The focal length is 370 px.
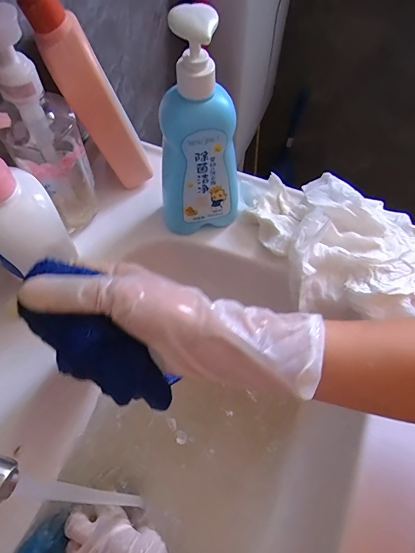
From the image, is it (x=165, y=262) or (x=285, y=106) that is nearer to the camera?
(x=165, y=262)

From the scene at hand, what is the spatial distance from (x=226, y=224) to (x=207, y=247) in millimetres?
34

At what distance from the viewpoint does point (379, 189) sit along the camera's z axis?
1413mm

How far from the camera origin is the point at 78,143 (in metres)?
0.376

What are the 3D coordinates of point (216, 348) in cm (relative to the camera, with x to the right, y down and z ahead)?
(0.6, 4.7, 23.7)

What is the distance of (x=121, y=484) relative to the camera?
15.48 inches

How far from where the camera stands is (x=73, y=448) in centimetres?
42.1

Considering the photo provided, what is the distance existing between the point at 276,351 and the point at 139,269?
0.113m

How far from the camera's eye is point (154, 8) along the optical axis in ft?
1.863

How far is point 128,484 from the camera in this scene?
39.3 centimetres

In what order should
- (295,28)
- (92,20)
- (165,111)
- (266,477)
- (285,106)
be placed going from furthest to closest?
(285,106) > (295,28) > (92,20) > (266,477) > (165,111)

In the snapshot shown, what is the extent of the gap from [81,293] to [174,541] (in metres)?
0.297

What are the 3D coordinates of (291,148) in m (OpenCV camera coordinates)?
(0.304, -0.458, 1.376)

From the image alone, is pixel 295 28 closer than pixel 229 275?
No

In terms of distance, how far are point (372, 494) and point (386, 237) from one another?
260 millimetres

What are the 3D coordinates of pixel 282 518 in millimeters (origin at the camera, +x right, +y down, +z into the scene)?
(79, 253, 369)

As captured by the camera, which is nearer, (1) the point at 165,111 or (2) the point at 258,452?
(1) the point at 165,111

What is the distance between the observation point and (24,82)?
0.305 m

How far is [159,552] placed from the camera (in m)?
0.348

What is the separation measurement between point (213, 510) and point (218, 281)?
25.0cm

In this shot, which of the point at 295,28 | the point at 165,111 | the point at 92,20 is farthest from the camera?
the point at 295,28

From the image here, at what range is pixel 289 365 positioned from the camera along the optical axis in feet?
0.754

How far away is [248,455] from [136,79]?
1.786 feet
